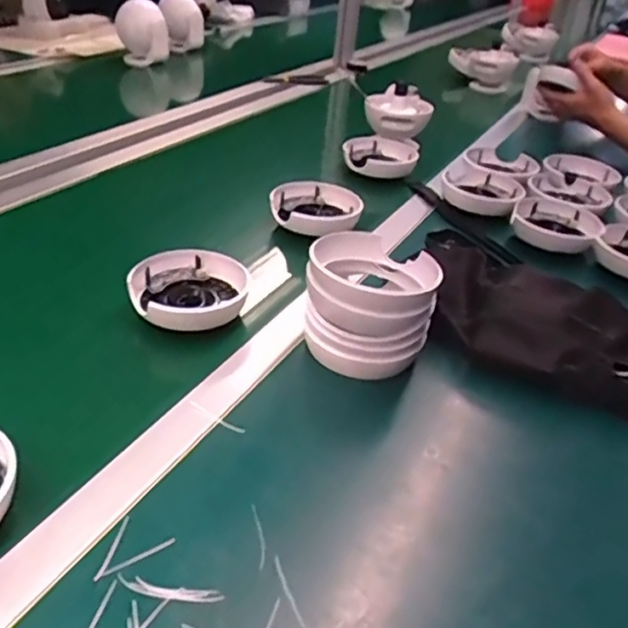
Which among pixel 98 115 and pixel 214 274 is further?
pixel 98 115

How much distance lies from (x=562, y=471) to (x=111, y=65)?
1.70 meters

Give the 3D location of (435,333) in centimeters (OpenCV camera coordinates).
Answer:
(11.9, 1.9, 62.2)

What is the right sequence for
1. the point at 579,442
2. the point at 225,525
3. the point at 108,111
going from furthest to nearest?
1. the point at 108,111
2. the point at 579,442
3. the point at 225,525

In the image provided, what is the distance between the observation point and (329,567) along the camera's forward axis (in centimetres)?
41.3

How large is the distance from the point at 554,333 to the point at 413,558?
0.833 feet

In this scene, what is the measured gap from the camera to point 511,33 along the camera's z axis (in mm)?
2198

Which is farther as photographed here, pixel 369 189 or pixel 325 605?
pixel 369 189

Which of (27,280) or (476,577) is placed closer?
(476,577)

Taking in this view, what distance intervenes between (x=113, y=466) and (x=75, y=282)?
924mm

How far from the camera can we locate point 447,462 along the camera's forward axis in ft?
1.66

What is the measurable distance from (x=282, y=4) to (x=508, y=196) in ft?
5.47

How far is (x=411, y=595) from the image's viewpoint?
0.40m

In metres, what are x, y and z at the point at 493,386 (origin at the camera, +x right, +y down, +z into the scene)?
(0.167, 0.067, 0.588)

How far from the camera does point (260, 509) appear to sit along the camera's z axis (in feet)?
1.47

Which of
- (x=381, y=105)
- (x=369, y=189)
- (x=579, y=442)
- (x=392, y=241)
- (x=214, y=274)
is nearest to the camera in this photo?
(x=579, y=442)

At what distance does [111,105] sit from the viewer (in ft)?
6.09

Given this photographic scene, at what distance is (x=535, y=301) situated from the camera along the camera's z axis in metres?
0.61

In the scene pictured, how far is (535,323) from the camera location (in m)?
0.57

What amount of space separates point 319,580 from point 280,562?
0.091ft

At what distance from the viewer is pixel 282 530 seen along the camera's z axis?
1.417 feet

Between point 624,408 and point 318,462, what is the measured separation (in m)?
0.28

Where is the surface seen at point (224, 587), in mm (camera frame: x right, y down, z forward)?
(-56, 170, 394)
